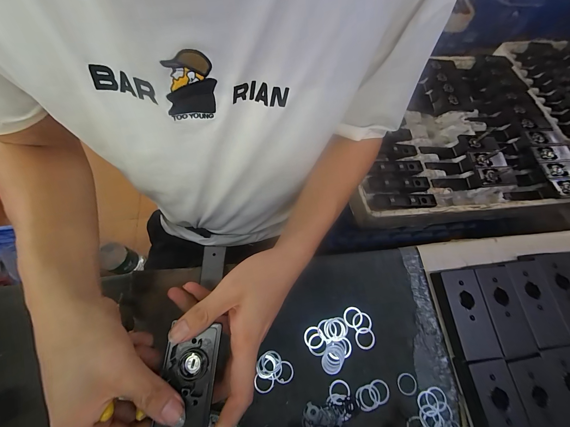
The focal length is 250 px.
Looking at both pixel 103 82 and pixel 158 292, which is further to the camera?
pixel 158 292

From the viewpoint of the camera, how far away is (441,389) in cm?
30.9

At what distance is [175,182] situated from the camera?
0.299 metres

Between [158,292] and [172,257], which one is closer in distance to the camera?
[158,292]

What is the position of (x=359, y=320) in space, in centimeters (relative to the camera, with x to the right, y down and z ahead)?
(10.0, 14.2, 33.1)

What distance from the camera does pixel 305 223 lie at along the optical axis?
0.276m

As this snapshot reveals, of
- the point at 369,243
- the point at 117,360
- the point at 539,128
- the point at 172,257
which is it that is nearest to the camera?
the point at 117,360

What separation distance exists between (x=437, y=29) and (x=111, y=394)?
0.402m

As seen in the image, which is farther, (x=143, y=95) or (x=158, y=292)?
(x=158, y=292)

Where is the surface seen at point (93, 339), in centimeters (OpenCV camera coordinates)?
(-14.8, 9.8, 19.2)

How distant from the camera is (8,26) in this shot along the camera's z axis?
0.166m

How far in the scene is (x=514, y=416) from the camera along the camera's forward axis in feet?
0.911

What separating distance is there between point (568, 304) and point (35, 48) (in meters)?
0.624

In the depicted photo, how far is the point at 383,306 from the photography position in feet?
1.115

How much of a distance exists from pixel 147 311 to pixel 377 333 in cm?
29.5

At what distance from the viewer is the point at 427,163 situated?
617mm

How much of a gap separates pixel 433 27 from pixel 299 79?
124 millimetres

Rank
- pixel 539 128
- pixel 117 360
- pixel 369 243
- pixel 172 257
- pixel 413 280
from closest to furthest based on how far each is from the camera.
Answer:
pixel 117 360
pixel 413 280
pixel 172 257
pixel 539 128
pixel 369 243

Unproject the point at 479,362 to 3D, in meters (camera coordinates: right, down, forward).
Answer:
(0.230, 0.177, 0.295)

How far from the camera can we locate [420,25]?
213 millimetres

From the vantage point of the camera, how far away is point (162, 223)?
20.95 inches

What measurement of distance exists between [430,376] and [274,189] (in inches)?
12.49

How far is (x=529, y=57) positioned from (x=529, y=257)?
1106 millimetres
